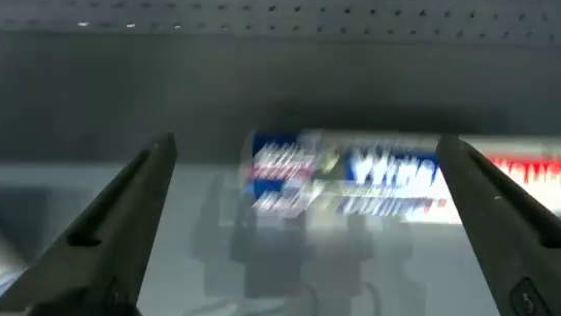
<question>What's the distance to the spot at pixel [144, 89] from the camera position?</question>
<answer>341 mm</answer>
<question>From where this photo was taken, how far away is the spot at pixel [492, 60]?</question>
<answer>378 mm</answer>
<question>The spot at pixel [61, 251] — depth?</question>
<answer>76 mm</answer>
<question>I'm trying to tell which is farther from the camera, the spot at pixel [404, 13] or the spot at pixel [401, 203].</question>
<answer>the spot at pixel [404, 13]</answer>
